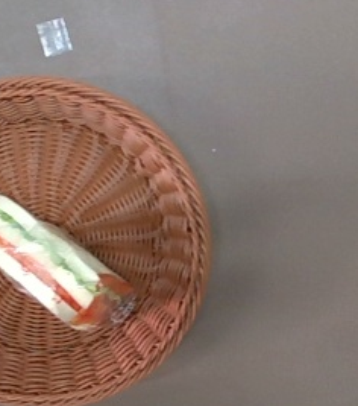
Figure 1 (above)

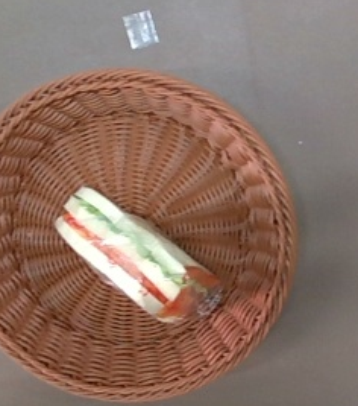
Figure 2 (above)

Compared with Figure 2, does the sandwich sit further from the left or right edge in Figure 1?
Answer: right
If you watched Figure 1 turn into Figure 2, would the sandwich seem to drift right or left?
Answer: right
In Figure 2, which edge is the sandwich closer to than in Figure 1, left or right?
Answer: right
